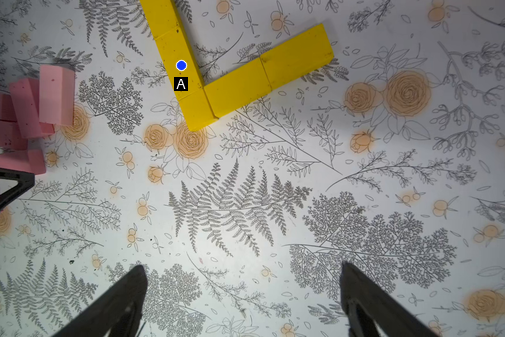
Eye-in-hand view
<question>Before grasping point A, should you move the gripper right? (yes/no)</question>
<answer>no</answer>
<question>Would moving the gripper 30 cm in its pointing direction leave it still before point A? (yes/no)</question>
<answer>no</answer>
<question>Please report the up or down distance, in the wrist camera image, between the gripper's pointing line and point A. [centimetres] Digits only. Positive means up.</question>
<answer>8.2</answer>
